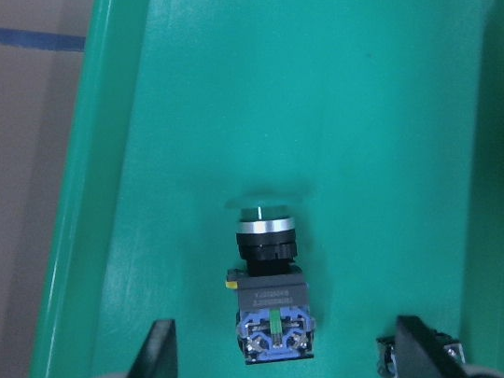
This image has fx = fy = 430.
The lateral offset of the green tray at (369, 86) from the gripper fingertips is 5.3 centimeters right.
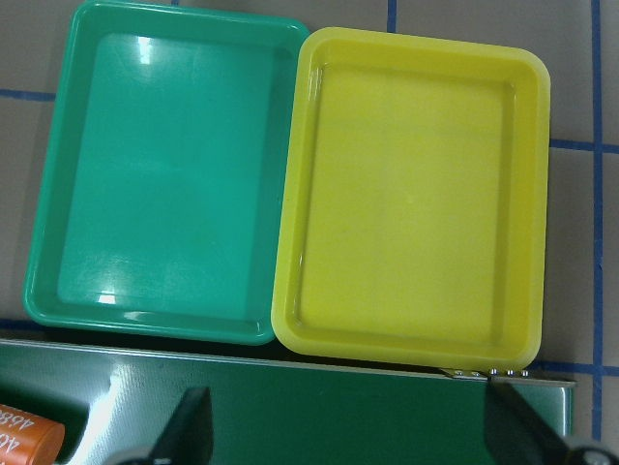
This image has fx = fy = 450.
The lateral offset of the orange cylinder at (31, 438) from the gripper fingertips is 23.0 centimeters left.
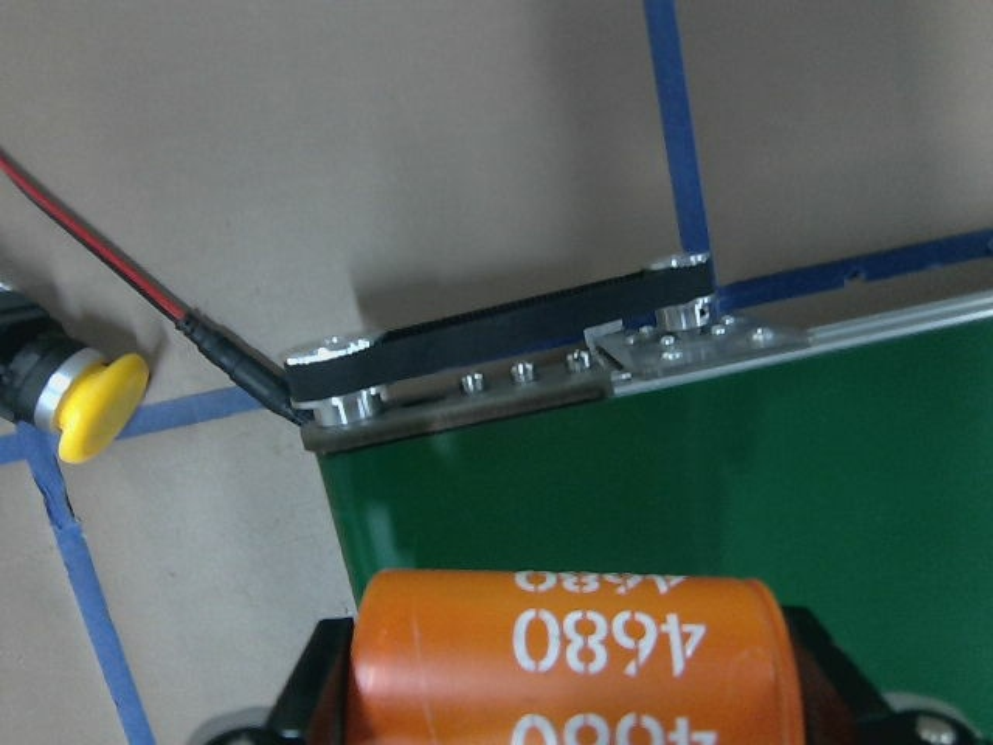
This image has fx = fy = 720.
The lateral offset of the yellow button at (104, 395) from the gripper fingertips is 13.3 centimeters left.
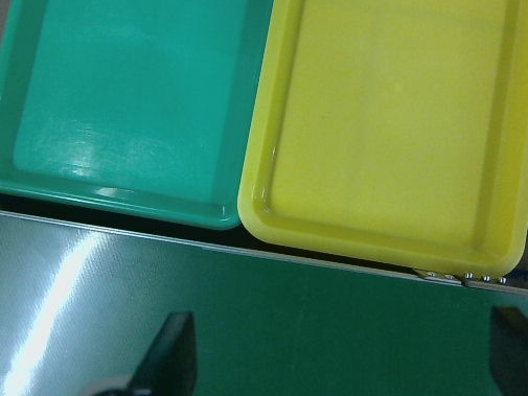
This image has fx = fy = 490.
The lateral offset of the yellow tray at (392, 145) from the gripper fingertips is 7.3 centimeters right.
